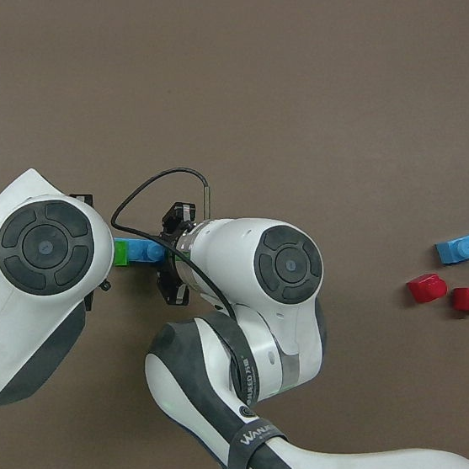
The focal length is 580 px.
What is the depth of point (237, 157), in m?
0.869
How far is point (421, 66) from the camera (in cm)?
88.3
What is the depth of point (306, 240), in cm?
52.5
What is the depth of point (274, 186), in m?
0.862
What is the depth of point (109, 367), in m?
0.836
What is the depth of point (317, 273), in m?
0.519
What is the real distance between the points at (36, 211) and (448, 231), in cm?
67.4
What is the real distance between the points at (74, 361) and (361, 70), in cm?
61.4
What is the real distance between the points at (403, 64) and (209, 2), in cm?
31.3
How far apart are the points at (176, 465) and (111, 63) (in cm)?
60.0
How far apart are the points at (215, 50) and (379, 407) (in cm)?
58.0
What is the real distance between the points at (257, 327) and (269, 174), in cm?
36.9
